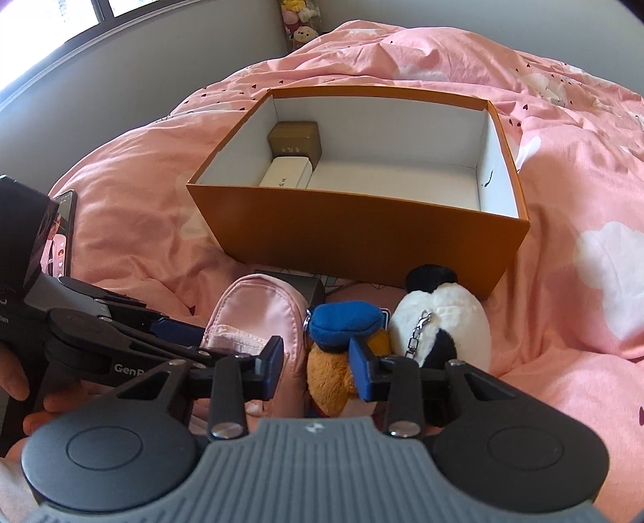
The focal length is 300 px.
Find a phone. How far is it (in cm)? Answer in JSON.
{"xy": [60, 237], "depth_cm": 24.2}
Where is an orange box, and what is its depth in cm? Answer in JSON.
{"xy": [354, 237], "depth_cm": 25.2}
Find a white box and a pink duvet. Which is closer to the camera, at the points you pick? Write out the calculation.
White box: at (288, 173), depth: about 37.9 cm
Pink duvet: at (564, 161), depth: about 26.1 cm
Compare the depths: 26.1 < 37.9
Closer: pink duvet
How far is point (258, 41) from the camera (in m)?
1.527
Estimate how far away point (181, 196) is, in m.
0.340
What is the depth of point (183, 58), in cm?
117.4
